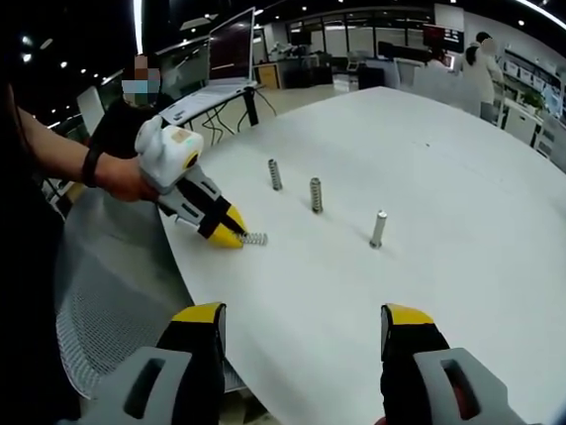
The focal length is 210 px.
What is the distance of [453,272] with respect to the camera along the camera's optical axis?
0.641 feet

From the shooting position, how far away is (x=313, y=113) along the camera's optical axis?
0.663 meters

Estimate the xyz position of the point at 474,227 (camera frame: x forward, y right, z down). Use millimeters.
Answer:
(230, 304, 22)

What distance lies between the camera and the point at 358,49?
3.928 metres

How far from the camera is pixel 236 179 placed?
1.404ft

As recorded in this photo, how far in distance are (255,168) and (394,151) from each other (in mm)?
316

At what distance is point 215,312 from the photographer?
92mm

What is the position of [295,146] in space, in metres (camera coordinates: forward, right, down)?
(0.494, 0.029, -0.162)

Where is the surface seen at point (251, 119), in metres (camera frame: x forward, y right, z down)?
(0.776, -0.129, -0.371)

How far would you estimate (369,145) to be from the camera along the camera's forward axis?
445 millimetres

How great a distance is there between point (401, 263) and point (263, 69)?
5.542 meters

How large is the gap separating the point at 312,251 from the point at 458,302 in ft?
0.677

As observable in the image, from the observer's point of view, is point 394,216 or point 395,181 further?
point 395,181

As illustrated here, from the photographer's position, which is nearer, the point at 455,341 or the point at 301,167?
the point at 455,341

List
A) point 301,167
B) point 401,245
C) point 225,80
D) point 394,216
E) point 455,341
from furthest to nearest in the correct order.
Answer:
point 225,80 → point 301,167 → point 394,216 → point 401,245 → point 455,341

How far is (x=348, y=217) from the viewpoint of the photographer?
0.300 meters

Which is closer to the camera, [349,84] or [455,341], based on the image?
[455,341]

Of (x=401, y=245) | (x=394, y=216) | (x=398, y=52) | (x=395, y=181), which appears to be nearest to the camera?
(x=401, y=245)

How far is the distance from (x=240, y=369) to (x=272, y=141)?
1.662 ft

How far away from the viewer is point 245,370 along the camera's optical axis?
6.82 inches

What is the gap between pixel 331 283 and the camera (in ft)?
0.759

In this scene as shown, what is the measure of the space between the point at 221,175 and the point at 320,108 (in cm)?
46.9

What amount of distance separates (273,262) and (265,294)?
4.7cm
